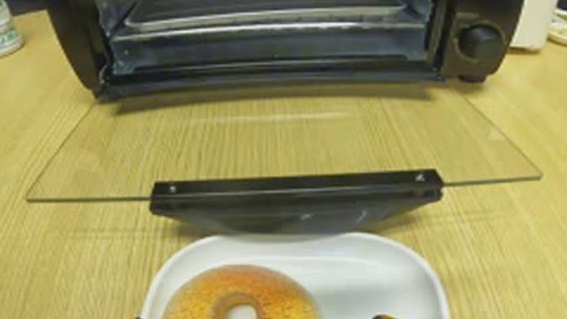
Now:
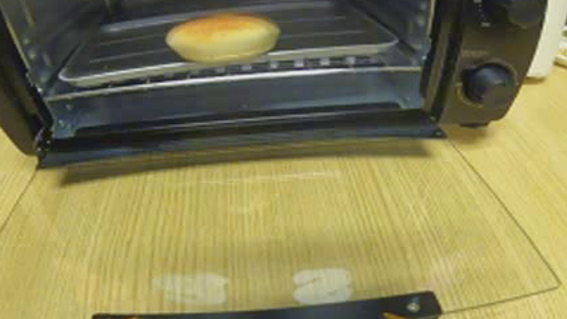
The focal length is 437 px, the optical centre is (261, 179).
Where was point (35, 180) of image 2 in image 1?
[91, 112]
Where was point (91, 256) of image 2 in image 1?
[145, 165]
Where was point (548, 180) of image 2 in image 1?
[536, 127]
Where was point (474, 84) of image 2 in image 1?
[468, 40]
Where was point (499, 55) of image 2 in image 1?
[488, 18]
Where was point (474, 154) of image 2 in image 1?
[470, 99]
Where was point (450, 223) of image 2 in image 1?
[447, 150]
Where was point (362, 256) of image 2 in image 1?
[373, 168]
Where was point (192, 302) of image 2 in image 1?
hidden
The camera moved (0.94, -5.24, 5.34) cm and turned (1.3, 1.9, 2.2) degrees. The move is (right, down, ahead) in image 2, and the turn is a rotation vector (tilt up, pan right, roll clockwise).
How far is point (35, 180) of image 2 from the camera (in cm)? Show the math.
Same point in image 1: (91, 112)
Lens distortion: too large to triangulate
Depth ≈ 29.0 cm
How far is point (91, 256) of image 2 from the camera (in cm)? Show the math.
Same point in image 1: (145, 165)
Lens distortion: too large to triangulate
Depth ≈ 23.3 cm
